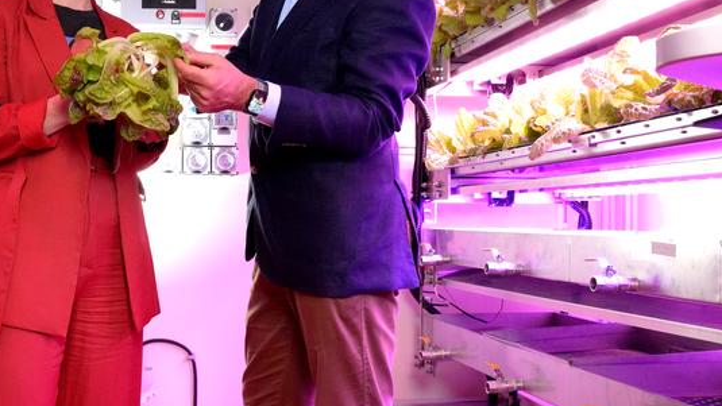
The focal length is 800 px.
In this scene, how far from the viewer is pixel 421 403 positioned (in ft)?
11.8

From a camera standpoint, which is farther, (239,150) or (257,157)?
(239,150)

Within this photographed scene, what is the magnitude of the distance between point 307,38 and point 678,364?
54.6 inches

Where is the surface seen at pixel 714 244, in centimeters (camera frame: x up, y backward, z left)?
(-10, -193, -76)

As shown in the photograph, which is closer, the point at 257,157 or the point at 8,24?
the point at 8,24

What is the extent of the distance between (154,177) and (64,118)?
6.76 feet

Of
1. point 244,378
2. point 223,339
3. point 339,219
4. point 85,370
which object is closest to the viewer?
point 85,370

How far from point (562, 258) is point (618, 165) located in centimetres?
41

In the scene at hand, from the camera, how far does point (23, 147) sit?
1465 mm

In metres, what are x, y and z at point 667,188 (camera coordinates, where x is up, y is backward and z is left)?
(0.03, -3.00, -1.02)

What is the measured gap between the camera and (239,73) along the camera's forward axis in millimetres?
1666

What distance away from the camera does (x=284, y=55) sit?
1.98 metres

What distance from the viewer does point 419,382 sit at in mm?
3779

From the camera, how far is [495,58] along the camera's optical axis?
3367 mm

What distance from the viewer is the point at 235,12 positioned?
3698 mm

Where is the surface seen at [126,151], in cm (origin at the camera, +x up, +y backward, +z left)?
(11, -165, 49)

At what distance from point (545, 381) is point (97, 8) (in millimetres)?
1676

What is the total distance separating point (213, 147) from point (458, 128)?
1.02 meters

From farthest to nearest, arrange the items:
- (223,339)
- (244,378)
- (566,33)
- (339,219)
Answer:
(223,339), (566,33), (244,378), (339,219)

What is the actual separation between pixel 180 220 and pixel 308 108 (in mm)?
1912

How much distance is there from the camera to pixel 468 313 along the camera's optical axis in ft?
12.0

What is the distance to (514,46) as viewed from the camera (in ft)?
10.6

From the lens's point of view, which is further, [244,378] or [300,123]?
[244,378]
